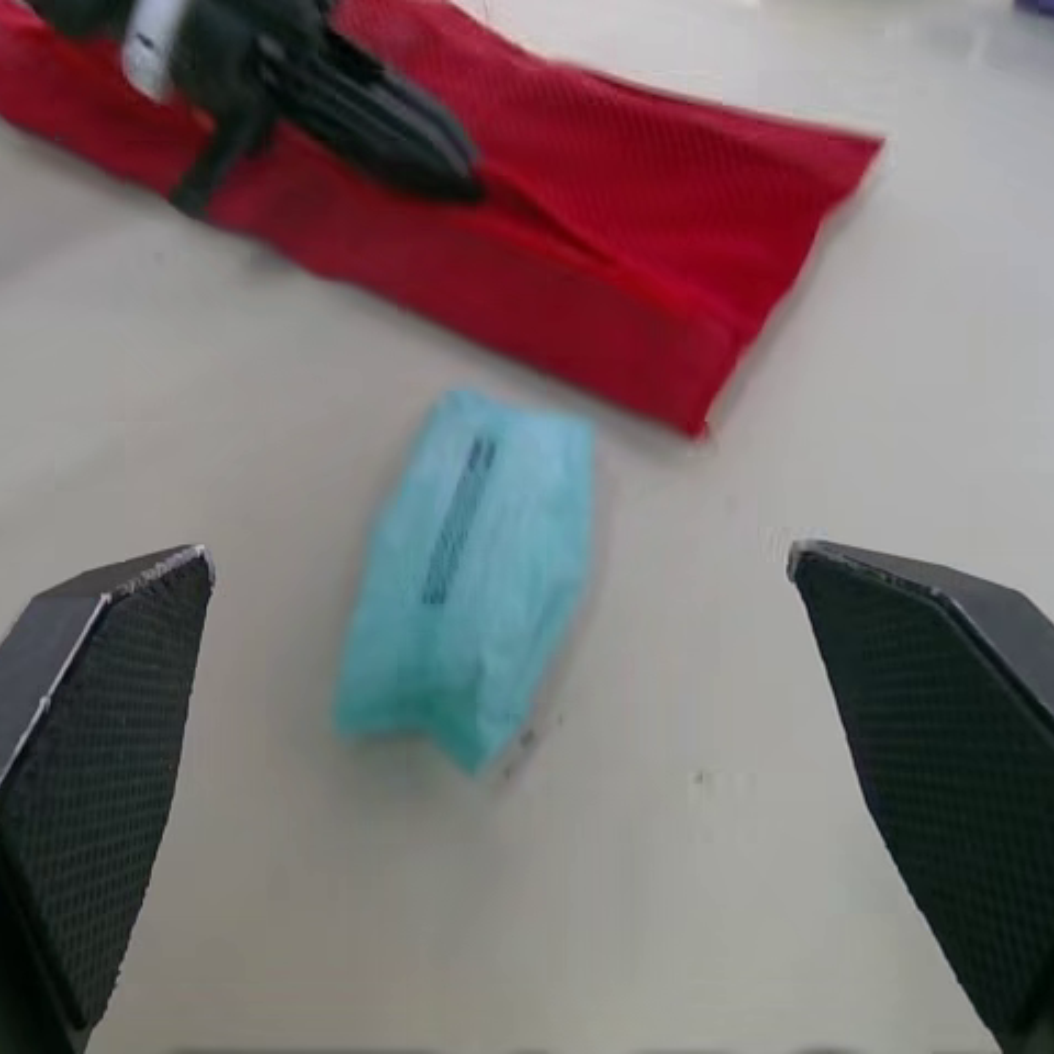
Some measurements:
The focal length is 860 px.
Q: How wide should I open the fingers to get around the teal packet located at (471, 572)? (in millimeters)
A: 51 millimeters
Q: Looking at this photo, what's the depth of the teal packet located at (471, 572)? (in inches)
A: 7.4 inches
